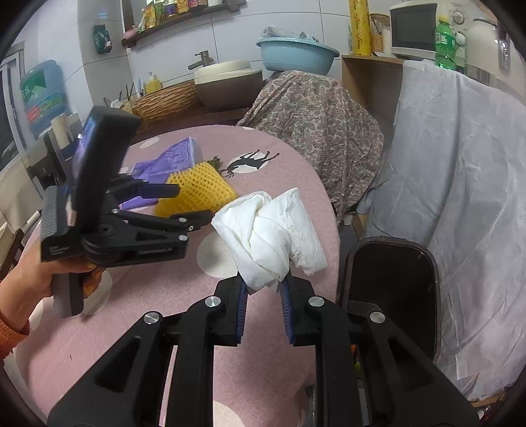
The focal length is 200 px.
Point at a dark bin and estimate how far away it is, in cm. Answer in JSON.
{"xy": [391, 282], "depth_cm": 42.8}
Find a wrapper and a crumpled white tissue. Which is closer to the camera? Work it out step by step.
Wrapper: pixel (174, 158), depth: about 29.1 cm
Crumpled white tissue: pixel (273, 233), depth: about 10.6 cm
Depths: 10.6 < 29.1
Closer to the camera: crumpled white tissue
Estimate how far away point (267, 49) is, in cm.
61.1
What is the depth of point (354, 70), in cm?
85.0
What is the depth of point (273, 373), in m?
0.117
